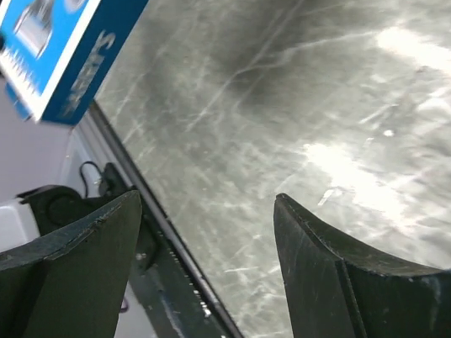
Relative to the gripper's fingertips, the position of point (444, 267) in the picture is lower.
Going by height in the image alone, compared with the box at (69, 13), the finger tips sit lower.
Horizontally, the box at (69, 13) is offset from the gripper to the left.
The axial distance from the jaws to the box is 142 millimetres.
